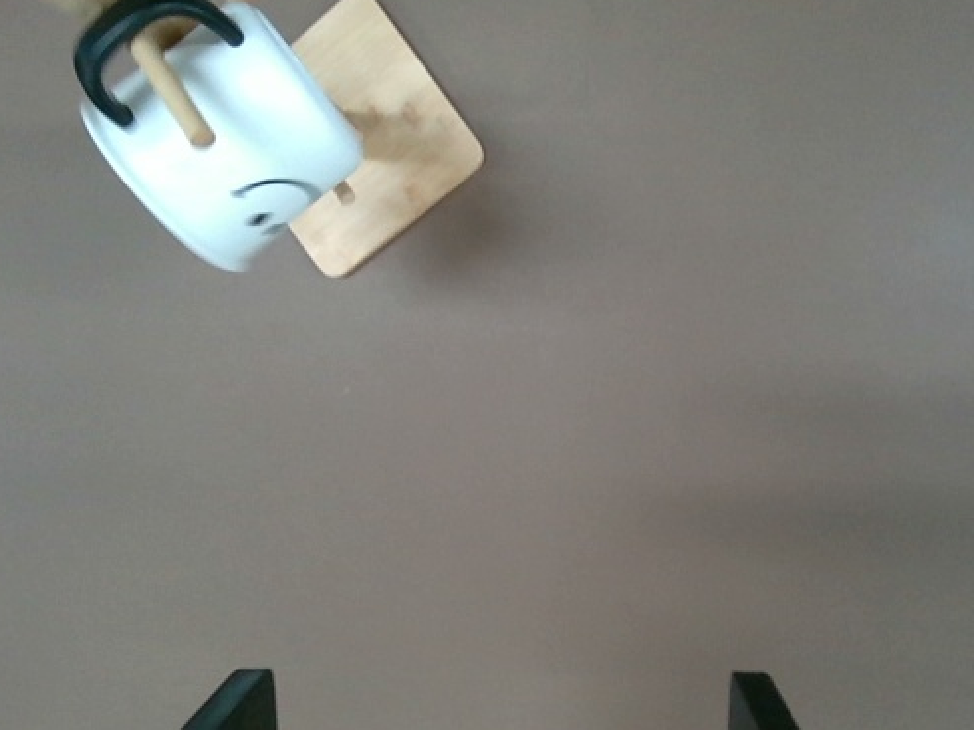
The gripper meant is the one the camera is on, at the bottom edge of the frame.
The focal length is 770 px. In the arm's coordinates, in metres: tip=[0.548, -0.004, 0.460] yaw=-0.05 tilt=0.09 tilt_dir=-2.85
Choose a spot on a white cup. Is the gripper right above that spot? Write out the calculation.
White cup: at (282, 147)
Spot straight below the gripper: (590, 430)
Offset right in the picture: about -0.121 m
Offset up in the picture: about 0.163 m
Picture right, in the arm's axes = (cos(yaw), sin(yaw)) = (cos(-0.05), sin(-0.05)) = (0.999, -0.050)
Picture up, in the arm's axes = (-sin(yaw), cos(yaw)) = (0.050, 0.999)
Move = offset right * picture right + offset up * picture up = -0.121 * (0.999, -0.050) + 0.163 * (0.050, 0.999) = (-0.113, 0.169) m
Target = tip + move = (0.548, -0.004) + (-0.113, 0.169) = (0.435, 0.165) m
Distance to move = sqrt((-0.113)^2 + 0.169^2) = 0.203 m
Lined up (within 0.02 m)? 0.203 >= 0.02, so no
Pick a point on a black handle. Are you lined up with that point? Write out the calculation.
Black handle: at (155, 2)
Spot straight below the gripper: (590, 430)
Offset right in the picture: about -0.151 m
Offset up in the picture: about 0.210 m
Picture right, in the arm's axes = (cos(yaw), sin(yaw)) = (cos(-0.05), sin(-0.05)) = (0.999, -0.050)
Picture up, in the arm's axes = (-sin(yaw), cos(yaw)) = (0.050, 0.999)
Move = offset right * picture right + offset up * picture up = -0.151 * (0.999, -0.050) + 0.210 * (0.050, 0.999) = (-0.140, 0.217) m
Target = tip + move = (0.548, -0.004) + (-0.140, 0.217) = (0.408, 0.213) m
Distance to move = sqrt((-0.140)^2 + 0.217^2) = 0.258 m
Lined up (within 0.02 m)? 0.258 >= 0.02, so no
